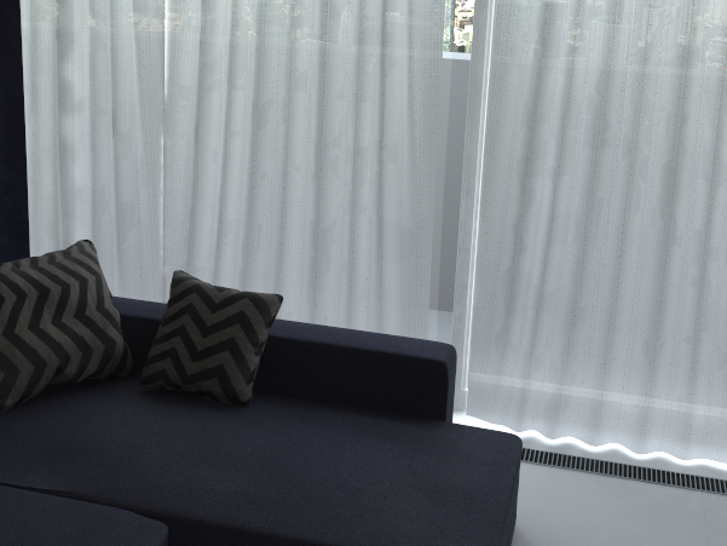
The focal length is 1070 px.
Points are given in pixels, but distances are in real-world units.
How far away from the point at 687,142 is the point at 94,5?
232cm

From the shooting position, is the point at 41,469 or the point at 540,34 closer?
the point at 41,469

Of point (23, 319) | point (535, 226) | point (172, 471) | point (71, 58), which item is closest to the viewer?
point (172, 471)

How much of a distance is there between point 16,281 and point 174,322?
1.74 feet

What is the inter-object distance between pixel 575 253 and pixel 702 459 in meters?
0.91

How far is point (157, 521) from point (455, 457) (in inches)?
36.3

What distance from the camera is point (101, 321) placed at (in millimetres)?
3601

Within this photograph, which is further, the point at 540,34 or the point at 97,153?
the point at 97,153

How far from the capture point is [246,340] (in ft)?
11.6

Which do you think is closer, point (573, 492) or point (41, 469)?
point (41, 469)

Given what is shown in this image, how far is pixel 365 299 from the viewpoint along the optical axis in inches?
168

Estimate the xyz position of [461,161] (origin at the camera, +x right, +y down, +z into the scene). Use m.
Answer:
(0.38, -0.43, 4.09)

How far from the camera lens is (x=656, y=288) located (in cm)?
386

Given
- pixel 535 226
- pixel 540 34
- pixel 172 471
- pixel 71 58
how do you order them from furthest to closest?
pixel 71 58 > pixel 535 226 > pixel 540 34 > pixel 172 471

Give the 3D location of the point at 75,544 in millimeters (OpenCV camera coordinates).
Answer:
(-723, 676, 2749)

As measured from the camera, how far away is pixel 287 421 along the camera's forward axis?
343cm

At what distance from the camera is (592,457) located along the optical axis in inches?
159

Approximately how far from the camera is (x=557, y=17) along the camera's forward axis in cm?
369

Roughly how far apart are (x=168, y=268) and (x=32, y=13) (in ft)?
3.85

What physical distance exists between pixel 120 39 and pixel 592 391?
227 centimetres

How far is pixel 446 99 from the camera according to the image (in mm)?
4036

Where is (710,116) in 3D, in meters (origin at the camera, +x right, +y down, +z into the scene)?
(1.20, -0.54, 3.68)

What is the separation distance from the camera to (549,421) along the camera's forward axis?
4.12m
